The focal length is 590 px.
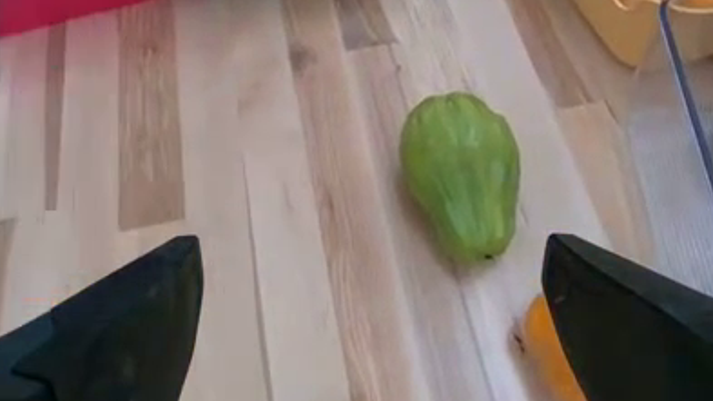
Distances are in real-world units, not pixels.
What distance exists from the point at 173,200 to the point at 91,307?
1.100 feet

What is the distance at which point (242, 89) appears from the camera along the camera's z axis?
0.435 m

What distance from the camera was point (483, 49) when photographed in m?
0.444

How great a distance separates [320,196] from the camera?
0.395 metres

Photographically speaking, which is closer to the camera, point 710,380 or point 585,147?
point 710,380

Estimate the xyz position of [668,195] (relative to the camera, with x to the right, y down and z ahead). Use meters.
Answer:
(0.198, -0.004, 0.390)

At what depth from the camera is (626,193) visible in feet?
1.283

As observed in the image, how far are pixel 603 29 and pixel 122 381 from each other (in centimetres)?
43.8

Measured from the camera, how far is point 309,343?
1.162 ft

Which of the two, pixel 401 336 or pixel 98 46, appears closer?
pixel 401 336

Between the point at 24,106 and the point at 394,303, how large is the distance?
0.317 metres

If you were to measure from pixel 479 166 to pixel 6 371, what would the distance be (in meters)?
0.309

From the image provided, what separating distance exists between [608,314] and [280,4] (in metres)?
0.432

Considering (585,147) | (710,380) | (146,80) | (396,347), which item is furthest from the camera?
(146,80)

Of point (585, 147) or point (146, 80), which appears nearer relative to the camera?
point (585, 147)

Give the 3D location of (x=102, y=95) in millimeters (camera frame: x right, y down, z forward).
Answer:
(-195, -80, 437)

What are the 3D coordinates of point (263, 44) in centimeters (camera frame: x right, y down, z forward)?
(-7.3, -12.2, 45.4)

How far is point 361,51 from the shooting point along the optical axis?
0.447 metres

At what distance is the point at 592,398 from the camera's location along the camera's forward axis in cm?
9.6

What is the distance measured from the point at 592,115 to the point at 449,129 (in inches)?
5.00

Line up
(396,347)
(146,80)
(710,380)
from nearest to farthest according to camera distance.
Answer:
(710,380) → (396,347) → (146,80)

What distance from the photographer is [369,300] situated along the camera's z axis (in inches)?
14.34

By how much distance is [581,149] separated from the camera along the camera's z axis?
1.331 ft
